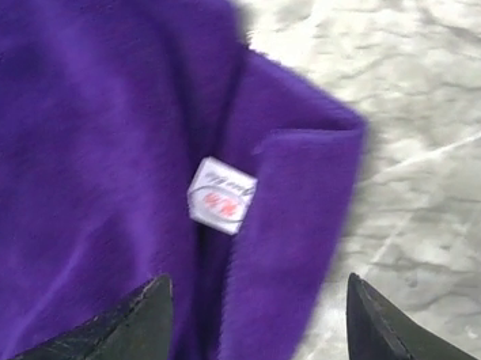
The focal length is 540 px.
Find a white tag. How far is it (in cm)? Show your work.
Location: (220, 190)
Opposite edges: (207, 224), (231, 168)
Apparent span = sqrt((231 - 207)^2 + (224 - 168)^2) = 61 px
Real span ≈ 2.5 cm
Distance = focal length * real span / apparent span = 540 * 2.5 / 61 = 22.1 cm
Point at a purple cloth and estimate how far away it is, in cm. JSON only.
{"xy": [37, 79], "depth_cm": 21.3}
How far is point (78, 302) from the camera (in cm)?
21.7
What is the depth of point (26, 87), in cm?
21.4
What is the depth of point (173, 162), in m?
0.207
